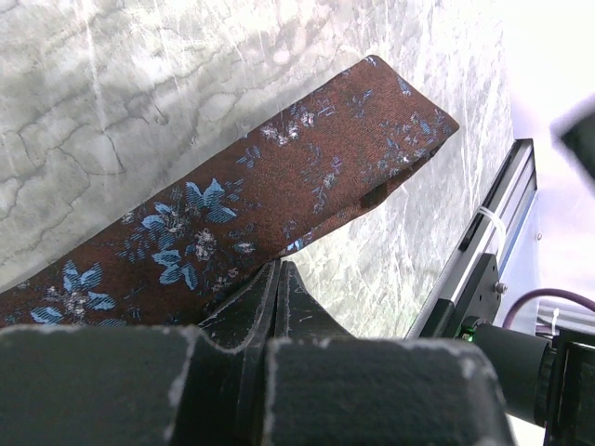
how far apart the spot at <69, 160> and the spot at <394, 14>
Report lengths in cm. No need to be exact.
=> approx 19 cm
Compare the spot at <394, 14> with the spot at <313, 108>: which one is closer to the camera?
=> Pretty sure it's the spot at <313, 108>.
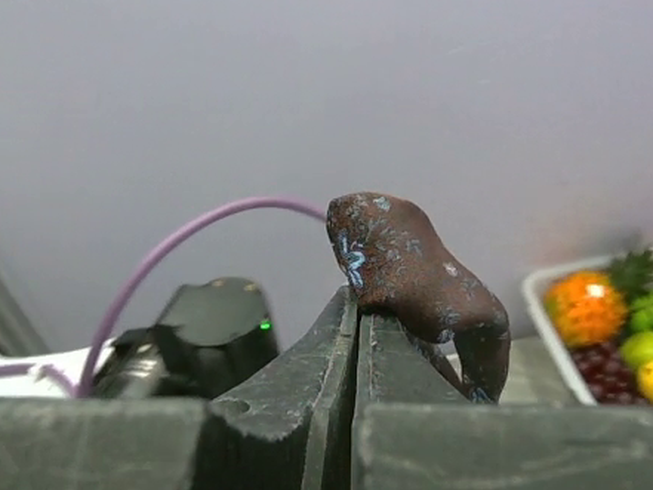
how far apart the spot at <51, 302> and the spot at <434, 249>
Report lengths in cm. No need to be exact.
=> approx 74 cm
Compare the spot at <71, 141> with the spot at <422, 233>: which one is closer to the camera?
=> Pretty sure it's the spot at <422, 233>.
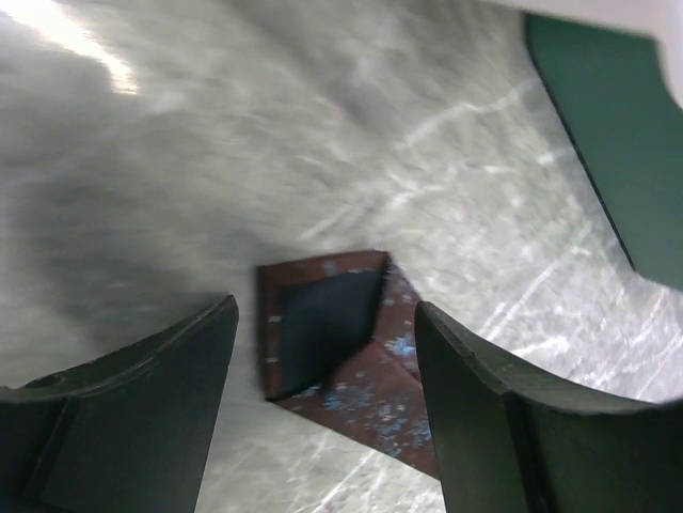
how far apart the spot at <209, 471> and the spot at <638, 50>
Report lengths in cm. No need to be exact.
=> approx 24 cm
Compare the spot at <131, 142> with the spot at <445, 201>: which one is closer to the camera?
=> Pretty sure it's the spot at <131, 142>.
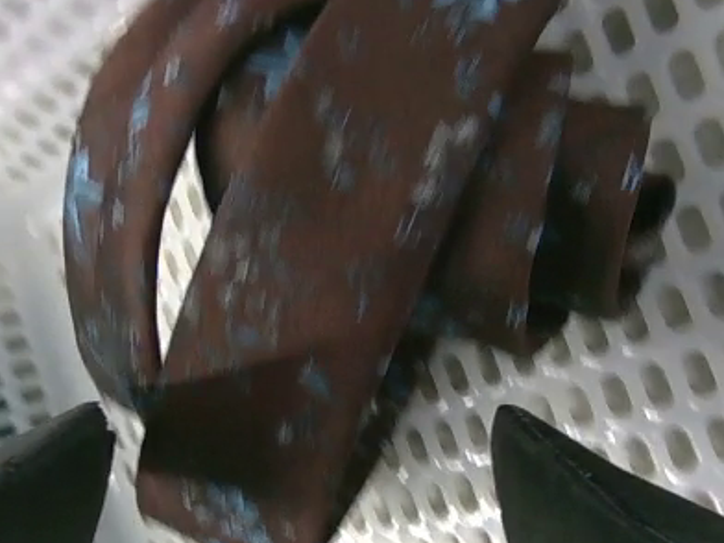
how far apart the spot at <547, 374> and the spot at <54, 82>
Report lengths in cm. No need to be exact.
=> approx 16 cm
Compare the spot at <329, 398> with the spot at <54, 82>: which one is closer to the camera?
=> Pretty sure it's the spot at <329, 398>.
